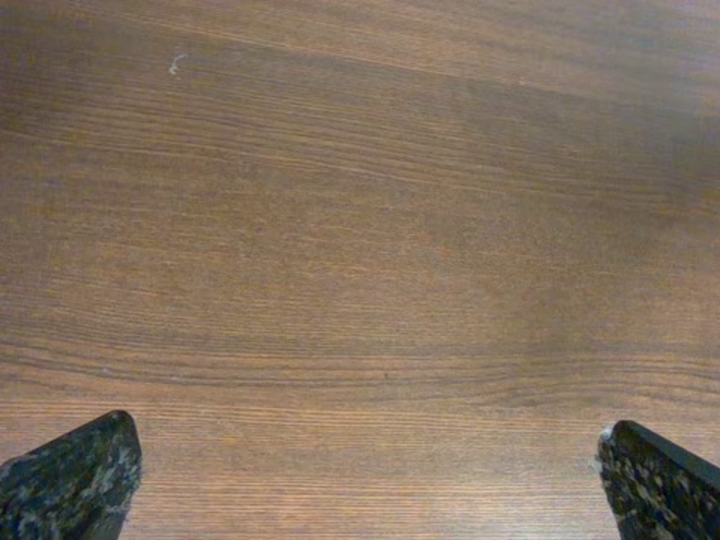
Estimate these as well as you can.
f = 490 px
Is the distance from the camera to the point at (170, 404) greater than the distance to the point at (399, 24)? Write 1 for yes and 0 for no.
Answer:
0
How big is the depth gap between the point at (623, 173) and the point at (57, 168)?
Answer:
7.0cm behind.
camera distance: the point at (531, 282) less than the point at (645, 38)? Write 1 for yes and 0 for no.
Answer:
1
The point at (317, 465): more than 50cm from the lens or not? Write 1 for yes and 0 for no.
Answer:
0
distance from the point at (170, 404) to the point at (531, 282)?
Answer:
Roughly 28.0cm.
